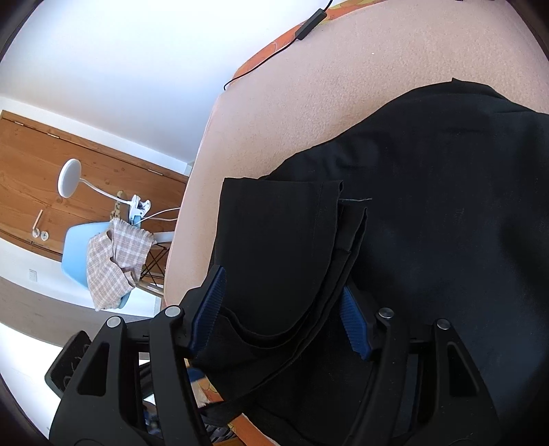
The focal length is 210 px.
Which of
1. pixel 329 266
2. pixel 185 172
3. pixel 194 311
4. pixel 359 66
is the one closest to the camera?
pixel 194 311

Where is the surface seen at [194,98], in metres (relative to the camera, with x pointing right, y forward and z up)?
(-0.294, 0.636, 0.427)

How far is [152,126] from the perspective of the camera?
0.936m

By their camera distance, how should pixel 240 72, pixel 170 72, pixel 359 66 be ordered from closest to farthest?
pixel 359 66, pixel 240 72, pixel 170 72

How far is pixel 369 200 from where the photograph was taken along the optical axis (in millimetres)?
110

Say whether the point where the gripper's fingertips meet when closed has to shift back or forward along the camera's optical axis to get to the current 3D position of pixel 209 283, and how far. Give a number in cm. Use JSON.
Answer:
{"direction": "back", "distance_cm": 3.6}

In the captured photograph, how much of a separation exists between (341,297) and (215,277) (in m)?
0.064

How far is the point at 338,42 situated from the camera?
0.178 meters

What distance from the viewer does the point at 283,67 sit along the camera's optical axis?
0.832 feet

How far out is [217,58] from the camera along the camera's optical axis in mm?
420

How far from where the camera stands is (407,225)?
3.53 inches

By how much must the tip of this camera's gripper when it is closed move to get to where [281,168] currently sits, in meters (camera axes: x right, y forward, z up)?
(0.003, 0.032, 0.074)

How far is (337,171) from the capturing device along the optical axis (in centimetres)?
13.0

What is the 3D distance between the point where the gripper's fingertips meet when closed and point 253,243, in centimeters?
2.8

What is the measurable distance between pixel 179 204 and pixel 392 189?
157.0 centimetres

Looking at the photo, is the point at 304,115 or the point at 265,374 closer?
the point at 265,374

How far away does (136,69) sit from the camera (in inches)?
17.94

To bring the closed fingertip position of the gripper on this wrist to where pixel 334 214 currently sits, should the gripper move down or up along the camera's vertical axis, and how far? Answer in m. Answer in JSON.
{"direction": "up", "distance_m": 0.037}

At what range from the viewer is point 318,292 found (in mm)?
104

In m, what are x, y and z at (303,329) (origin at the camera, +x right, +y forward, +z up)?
(0.015, 0.106, -0.064)

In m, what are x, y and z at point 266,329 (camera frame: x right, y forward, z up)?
(-0.006, 0.121, -0.072)

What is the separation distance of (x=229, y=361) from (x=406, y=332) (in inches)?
4.93

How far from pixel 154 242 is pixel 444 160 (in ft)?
2.437

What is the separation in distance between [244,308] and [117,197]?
2.295ft

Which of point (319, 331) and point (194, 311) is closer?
point (194, 311)

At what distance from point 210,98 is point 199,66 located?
16.8 cm

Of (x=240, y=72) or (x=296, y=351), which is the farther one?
(x=240, y=72)
